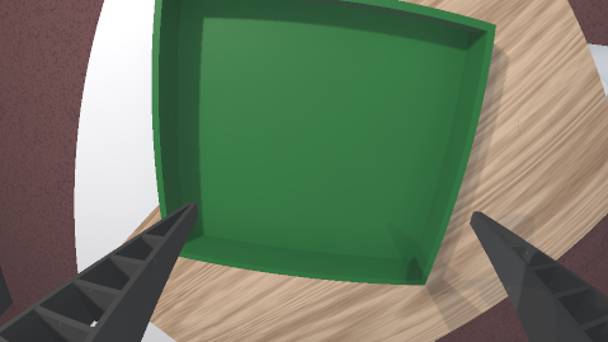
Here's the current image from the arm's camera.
Please verify whether the lens is less than 60 cm from the tray at (314, 126).
Options: No | Yes
-> Yes
From the tray at (314, 126), how far is the spot at (248, 212)?
Options: 6.7 cm | 28.3 cm | 17.5 cm | 10.9 cm
-> 10.9 cm
Please tell me the depth of the spot at (547, 239) as seen from the camera.
Options: 30.1 cm | 7.9 cm | 19.3 cm | 12.3 cm
-> 30.1 cm
Need depth of the spot at (599, 15) from the camera.
Options: 108.8 cm | 71.0 cm | 166.6 cm
-> 71.0 cm
Give the depth of the spot at (571, 219) relative to the camera.
Options: 28.8 cm | 41.9 cm
-> 28.8 cm
